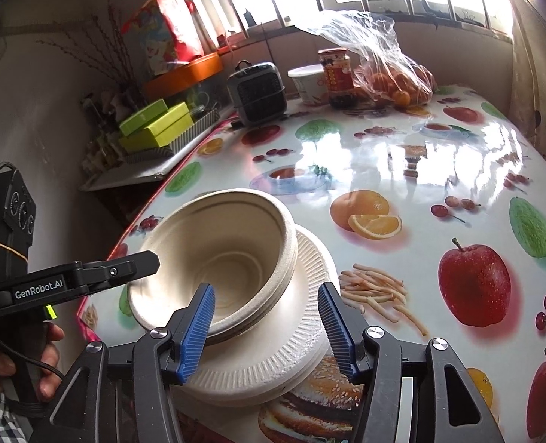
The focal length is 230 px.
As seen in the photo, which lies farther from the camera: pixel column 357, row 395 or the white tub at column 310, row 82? The white tub at column 310, row 82 is deeper.
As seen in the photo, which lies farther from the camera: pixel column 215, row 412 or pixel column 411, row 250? Pixel column 411, row 250 is deeper.
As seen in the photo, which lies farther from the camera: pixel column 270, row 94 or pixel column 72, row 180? Pixel column 72, row 180 is deeper.
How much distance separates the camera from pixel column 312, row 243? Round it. Depth: 19 centimetres.
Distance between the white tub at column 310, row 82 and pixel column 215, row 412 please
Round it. It's about 58 centimetres.
